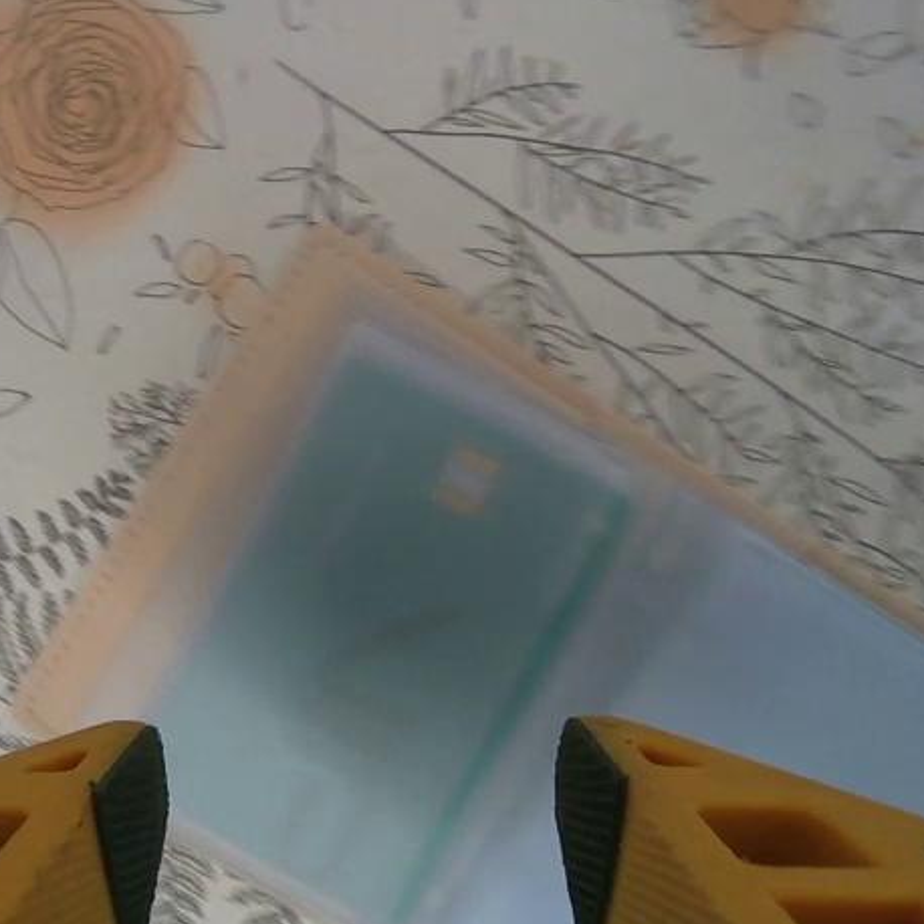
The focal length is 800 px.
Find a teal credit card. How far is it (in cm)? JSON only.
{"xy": [424, 557], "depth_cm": 14.2}
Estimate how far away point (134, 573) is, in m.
0.148
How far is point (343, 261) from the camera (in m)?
0.142
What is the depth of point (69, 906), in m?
0.066
